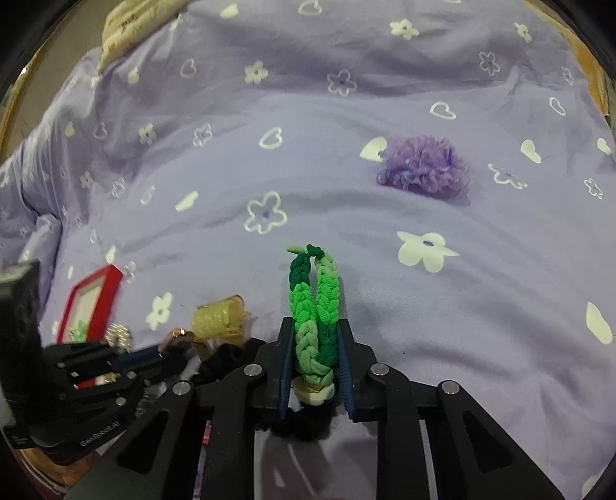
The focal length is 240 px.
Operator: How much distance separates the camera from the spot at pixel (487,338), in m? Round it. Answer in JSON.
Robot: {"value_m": 0.10}
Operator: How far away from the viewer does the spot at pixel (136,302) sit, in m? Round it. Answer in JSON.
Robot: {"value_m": 0.22}
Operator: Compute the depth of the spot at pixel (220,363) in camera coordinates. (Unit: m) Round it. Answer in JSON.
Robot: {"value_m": 0.13}
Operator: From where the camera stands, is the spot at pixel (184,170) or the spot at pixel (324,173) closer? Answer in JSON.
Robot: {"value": "spot at pixel (324,173)"}
